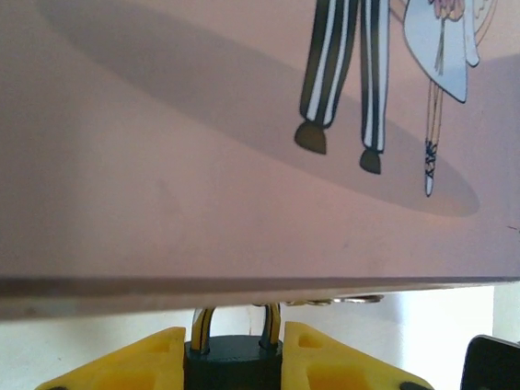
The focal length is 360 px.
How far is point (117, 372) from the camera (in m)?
0.070
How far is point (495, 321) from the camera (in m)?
0.503
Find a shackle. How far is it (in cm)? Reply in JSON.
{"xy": [202, 318], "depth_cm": 7.6}
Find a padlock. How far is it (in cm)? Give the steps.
Position in the image: (232, 372)
Edge pixels: (184, 368), (281, 368)
Apparent span = 281 - 184 = 97 px
Actual span ≈ 2.0 cm
Distance = focal length × actual span / apparent span = 360 × 2.0 / 97 = 7.4 cm
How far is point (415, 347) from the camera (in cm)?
29.2
